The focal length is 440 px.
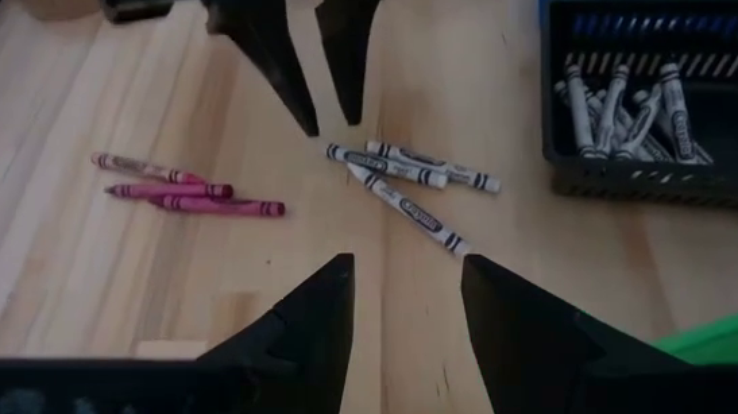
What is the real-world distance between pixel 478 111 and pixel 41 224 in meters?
0.29

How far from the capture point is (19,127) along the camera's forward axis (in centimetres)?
33.7

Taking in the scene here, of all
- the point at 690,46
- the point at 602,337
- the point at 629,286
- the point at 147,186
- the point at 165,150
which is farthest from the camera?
the point at 165,150

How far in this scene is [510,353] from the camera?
79mm

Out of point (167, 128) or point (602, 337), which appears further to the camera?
point (167, 128)

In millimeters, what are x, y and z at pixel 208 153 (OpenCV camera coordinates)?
(-108, -36, 294)

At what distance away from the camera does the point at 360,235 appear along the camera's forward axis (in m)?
0.25

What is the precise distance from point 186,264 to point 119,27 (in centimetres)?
25.4

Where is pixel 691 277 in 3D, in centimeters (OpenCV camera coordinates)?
(15.6, 3.4, 20.9)

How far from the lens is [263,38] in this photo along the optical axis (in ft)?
0.68

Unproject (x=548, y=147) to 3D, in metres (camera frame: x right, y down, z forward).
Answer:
(0.081, -0.027, 0.196)

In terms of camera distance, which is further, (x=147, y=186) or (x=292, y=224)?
(x=147, y=186)

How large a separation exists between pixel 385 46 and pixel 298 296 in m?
0.27

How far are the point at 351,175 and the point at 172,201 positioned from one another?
11.2 cm

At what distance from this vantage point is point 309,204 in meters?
0.26

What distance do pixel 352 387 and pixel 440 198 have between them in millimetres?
111

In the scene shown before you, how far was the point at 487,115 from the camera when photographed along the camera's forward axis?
27.3cm

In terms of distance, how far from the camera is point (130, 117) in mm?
323

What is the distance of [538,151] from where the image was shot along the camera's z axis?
255 millimetres

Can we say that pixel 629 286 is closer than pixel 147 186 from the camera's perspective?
Yes

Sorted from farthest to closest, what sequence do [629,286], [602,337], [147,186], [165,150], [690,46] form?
[165,150] → [147,186] → [690,46] → [629,286] → [602,337]

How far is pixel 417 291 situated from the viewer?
0.23 m

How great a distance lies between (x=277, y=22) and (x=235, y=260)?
13.1cm
